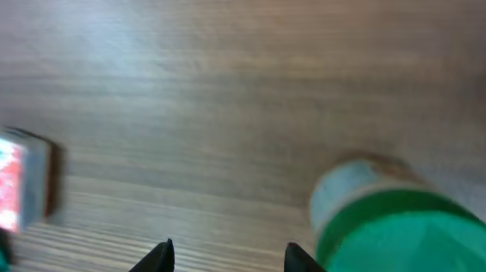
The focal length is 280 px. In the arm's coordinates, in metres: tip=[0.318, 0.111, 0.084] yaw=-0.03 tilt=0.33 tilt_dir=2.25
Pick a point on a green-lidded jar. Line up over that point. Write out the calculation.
Green-lidded jar: at (408, 250)
Spot straight below the gripper: (260, 181)
Error right in the image ~ 0.057 m
Error up in the image ~ 0.006 m, ignoring height (the point only appears below the landing spot because of the viewpoint)
Image right, in the arm's axes = (cos(yaw), sin(yaw)) = (cos(-0.03), sin(-0.03)) = (1.000, -0.030)
Image up, in the arm's axes = (-sin(yaw), cos(yaw)) = (0.030, 1.000)
Move = error right * image right + error up * image up = 0.057 * (1.000, -0.030) + 0.006 * (0.030, 1.000) = (0.057, 0.004) m
Target = tip + move = (0.318, 0.111) + (0.057, 0.004) = (0.375, 0.115) m
Distance to move = sqrt(0.057**2 + 0.004**2) = 0.057 m
Lined up before the move (within 0.02 m)? 0.057 >= 0.02, so no
